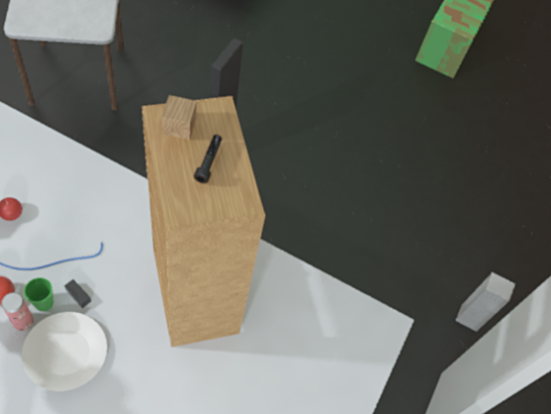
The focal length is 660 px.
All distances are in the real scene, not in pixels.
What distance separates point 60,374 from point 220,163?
0.767m

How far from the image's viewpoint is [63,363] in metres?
1.694

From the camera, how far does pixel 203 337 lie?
1.750m

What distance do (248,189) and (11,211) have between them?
88.2 cm

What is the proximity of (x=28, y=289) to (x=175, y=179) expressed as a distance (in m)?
0.683

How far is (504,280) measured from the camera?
8.427ft

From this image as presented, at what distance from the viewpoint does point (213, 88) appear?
2.633m

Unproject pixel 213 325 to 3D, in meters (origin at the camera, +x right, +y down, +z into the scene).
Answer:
(-0.160, 0.302, 1.692)

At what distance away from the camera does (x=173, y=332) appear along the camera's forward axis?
1.665m

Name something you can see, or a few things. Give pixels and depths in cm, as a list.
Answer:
- cup (39, 293): 176.9 cm
- bolt (208, 160): 127.7 cm

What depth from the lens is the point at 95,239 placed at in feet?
6.206

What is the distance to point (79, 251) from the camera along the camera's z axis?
1867 millimetres

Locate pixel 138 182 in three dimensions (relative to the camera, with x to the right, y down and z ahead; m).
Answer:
(-0.412, -0.073, 2.006)

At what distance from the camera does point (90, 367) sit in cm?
168.9
